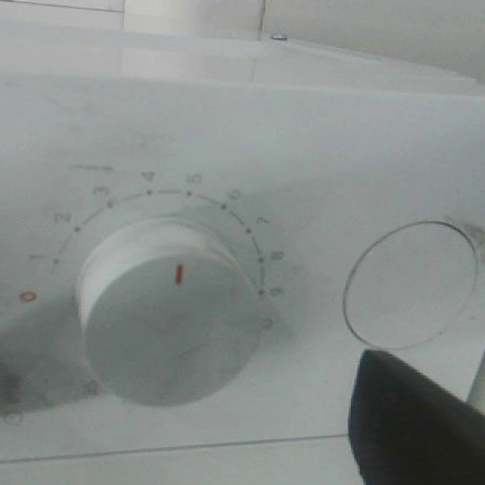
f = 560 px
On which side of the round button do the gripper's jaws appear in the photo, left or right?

Left.

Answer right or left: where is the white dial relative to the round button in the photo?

Left.

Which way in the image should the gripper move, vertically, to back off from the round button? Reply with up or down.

Down.

